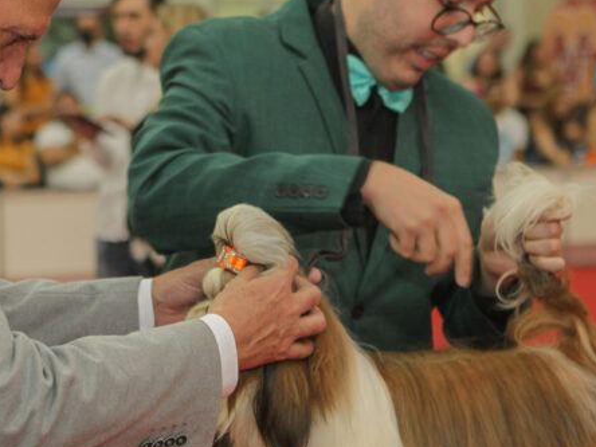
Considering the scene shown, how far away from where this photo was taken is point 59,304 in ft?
6.41

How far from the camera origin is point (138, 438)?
5.26 ft

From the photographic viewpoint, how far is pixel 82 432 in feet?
5.03

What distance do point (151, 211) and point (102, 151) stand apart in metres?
4.09

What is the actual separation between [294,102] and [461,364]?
52 cm

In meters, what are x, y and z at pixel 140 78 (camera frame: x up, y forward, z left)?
(0.67, 6.36, 0.73)

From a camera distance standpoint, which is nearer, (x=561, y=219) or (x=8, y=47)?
(x=8, y=47)

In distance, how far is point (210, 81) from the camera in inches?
89.6

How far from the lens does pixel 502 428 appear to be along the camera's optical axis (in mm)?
2158

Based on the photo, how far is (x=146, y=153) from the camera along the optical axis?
2.21 meters

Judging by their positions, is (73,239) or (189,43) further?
(73,239)

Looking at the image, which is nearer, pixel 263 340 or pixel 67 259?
pixel 263 340

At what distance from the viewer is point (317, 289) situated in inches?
73.6

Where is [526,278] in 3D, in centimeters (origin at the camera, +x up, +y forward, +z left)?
(-9, 232, -37)

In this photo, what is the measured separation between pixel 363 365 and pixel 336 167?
30 cm

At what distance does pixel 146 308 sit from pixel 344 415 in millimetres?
326

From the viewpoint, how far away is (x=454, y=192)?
245 cm

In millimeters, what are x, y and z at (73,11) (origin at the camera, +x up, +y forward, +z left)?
(1792, 11527, 1893)

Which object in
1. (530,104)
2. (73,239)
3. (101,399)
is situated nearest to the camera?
(101,399)

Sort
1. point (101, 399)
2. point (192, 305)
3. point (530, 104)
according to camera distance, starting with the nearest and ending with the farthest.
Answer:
point (101, 399) < point (192, 305) < point (530, 104)

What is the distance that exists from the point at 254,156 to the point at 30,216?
7525 mm

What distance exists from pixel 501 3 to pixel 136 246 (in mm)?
14179

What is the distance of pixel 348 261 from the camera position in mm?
2334
